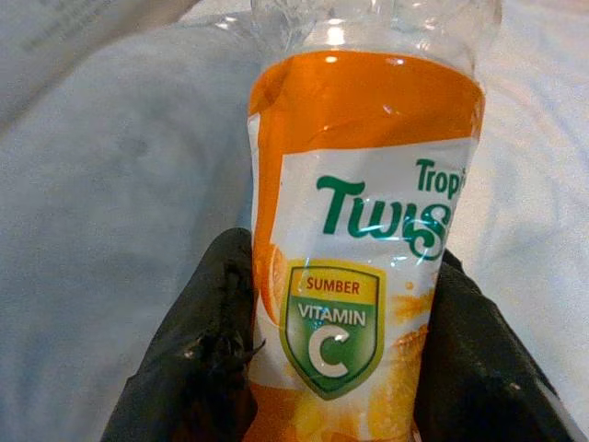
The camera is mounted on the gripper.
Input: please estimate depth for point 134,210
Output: Around 8 inches.
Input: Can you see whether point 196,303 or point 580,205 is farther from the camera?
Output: That would be point 580,205.
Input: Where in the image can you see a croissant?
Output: No croissant in view, so I can't say.
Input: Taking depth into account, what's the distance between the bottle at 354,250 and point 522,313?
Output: Somewhere around 7 inches.
